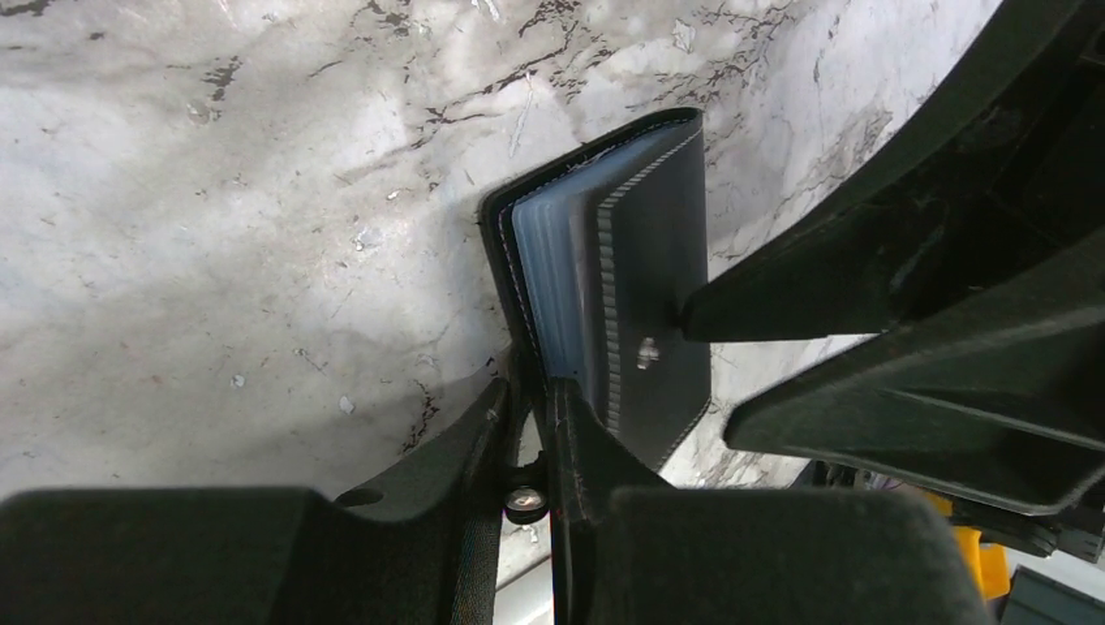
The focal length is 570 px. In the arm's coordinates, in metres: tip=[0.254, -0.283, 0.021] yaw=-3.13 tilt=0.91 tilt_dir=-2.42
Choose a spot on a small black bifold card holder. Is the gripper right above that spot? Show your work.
Small black bifold card holder: pixel (596, 222)
Going straight down, the gripper lands at: (522, 386)
Gap right in the image ≈ 0.009 m
Gap up in the image ≈ 0.045 m
Image right, in the arm's axes = (cos(yaw), sin(yaw)) = (cos(-3.13), sin(-3.13)) = (-1.000, -0.012)
Image up, in the arm's axes = (-sin(yaw), cos(yaw)) = (0.012, -1.000)
Move = gap right · image right + gap up · image up = 0.009 · (-1.000, -0.012) + 0.045 · (0.012, -1.000) = (-0.008, -0.045) m
Goal = tip + move = (0.254, -0.283) + (-0.008, -0.045) = (0.246, -0.328) m
Distance to move = √((-0.008)² + (-0.045)²) = 0.046 m
Lined up (within 0.02 m)? 0.046 ≥ 0.02, so no
